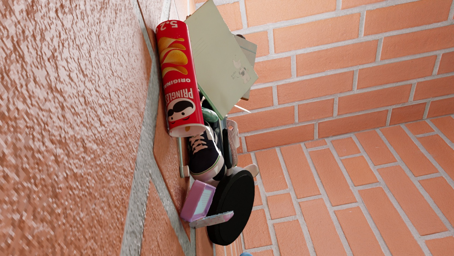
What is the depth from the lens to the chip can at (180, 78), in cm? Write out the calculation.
Opposite edges: (172, 20), (187, 137)
Physical size across the line of sight: about 22.9 cm
Apparent size = sqrt((187 - 172)^2 + (137 - 20)^2) = 118 px
Focal length: about 330 px
Distance from the camera = focal length * physical size / apparent size = 330 * 22.9 / 118 = 64.0 cm
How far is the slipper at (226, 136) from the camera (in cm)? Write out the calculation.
Opposite edges: (202, 97), (233, 168)
Physical size across the line of sight: about 24.3 cm
Apparent size = sqrt((233 - 202)^2 + (168 - 97)^2) = 77 px
Distance from the camera = focal length * physical size / apparent size = 330 * 24.3 / 77 = 104.1 cm
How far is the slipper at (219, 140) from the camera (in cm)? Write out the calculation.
Opposite edges: (206, 99), (219, 180)
Physical size across the line of sight: about 24.3 cm
Apparent size = sqrt((219 - 206)^2 + (180 - 99)^2) = 82 px
Distance from the camera = focal length * physical size / apparent size = 330 * 24.3 / 82 = 97.8 cm
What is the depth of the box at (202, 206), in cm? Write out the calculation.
Opposite edges: (180, 213), (233, 213)
Physical size across the line of sight: about 10.7 cm
Apparent size = 233 - 180 = 53 px
Distance from the camera = focal length * physical size / apparent size = 330 * 10.7 / 53 = 66.6 cm
